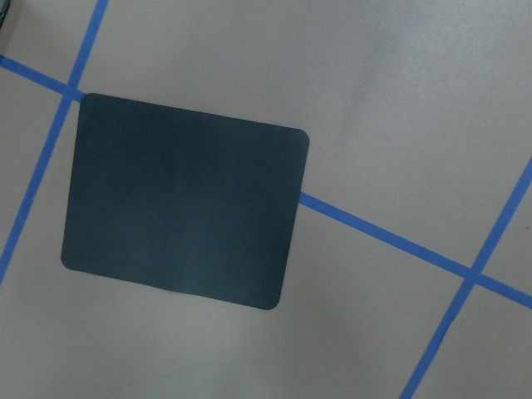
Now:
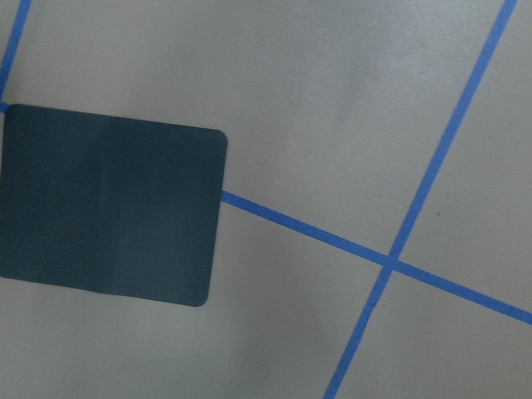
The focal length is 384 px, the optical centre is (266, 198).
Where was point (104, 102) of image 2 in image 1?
[183, 95]
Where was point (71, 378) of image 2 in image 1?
[133, 375]
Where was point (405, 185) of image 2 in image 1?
[494, 196]
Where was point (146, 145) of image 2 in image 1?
[224, 141]
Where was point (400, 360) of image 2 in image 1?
[475, 376]
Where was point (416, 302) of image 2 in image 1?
[497, 318]
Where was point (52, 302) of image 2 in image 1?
[119, 297]
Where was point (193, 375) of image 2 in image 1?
[258, 379]
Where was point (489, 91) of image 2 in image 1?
out of view
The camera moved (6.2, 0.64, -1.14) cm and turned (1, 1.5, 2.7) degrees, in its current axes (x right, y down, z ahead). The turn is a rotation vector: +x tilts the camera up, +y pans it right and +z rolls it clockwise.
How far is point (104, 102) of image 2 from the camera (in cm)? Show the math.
In image 1: (183, 95)
Lens distortion: small
Without the rotation = (183, 95) rotated by (-1, -1.5, -2.7) degrees = (168, 106)
Parallax in x = 168 - 104 = 64 px
Pixels from centre = 168 - 266 = -98 px
Depth = (focal length * move right - pixels from centre * move ahead) / parallax = (384 * 6.2 - (-98) * (-1.14)) / 64 = (2380.8 - 111.72) / 64 = 2269.08 / 64 = 35.5 cm
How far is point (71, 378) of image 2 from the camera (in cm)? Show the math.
In image 1: (133, 375)
Lens distortion: small
Without the rotation = (133, 375) rotated by (-1, -1.5, -2.7) degrees = (129, 391)
Parallax in x = 129 - 71 = 58 px
Pixels from centre = 129 - 266 = -137 px
Depth = (focal length * move right - pixels from centre * move ahead) / parallax = (384 * 6.2 - (-137) * (-1.14)) / 58 = (2380.8 - 156.18) / 58 = 2224.62 / 58 = 38.4 cm
